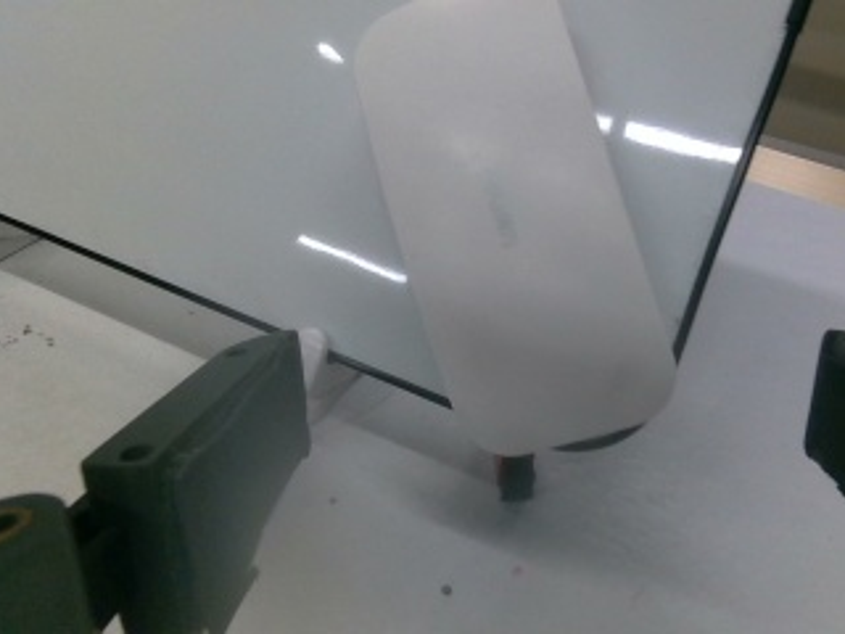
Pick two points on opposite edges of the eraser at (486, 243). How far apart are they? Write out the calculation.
Physical size ≈ 6.2 cm
Endpoints: (406, 270), (622, 198)
Size in pixels = √((622 − 406)² + (270 − 198)²) = 228 px
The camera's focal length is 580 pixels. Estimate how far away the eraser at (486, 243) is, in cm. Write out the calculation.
Distance = focal length × physical size / size in pixels = 580 × 6.2 / 228 = 15.8 cm
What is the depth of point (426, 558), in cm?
17.6
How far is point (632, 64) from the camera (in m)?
0.166
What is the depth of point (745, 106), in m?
0.160
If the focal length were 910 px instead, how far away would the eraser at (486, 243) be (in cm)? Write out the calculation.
Distance = focal length × physical size / size in pixels = 910 × 6.2 / 228 = 24.7 cm
